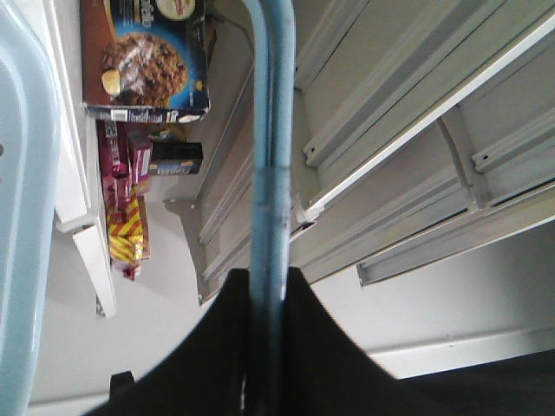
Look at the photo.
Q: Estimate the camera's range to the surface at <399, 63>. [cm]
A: About 40 cm.
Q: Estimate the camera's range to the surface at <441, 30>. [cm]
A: About 36 cm.
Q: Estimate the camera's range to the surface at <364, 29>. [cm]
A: About 49 cm.
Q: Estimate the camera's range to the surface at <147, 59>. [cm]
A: About 43 cm.
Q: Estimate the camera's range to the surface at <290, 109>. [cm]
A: About 10 cm.
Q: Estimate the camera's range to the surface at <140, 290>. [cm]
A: About 142 cm.
